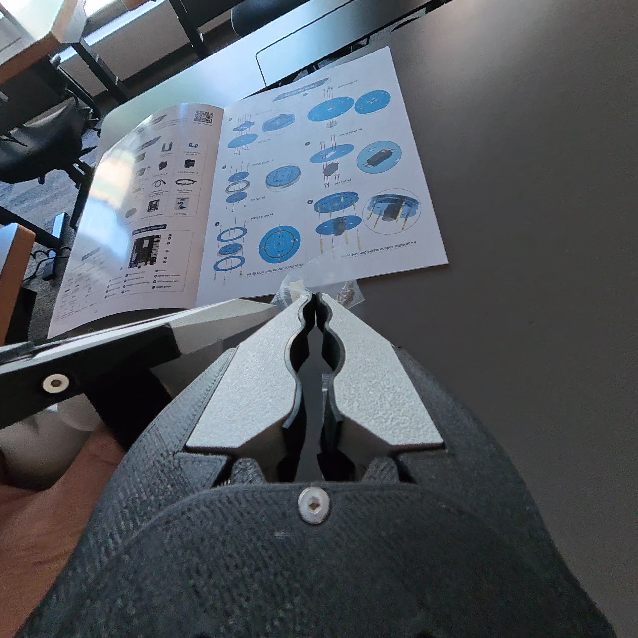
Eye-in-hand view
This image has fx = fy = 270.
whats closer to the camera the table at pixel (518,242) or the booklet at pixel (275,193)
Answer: The table.
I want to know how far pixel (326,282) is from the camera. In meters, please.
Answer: 0.155 metres.
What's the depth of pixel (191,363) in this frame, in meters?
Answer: 0.125 metres.
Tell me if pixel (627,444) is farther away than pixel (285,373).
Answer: Yes.
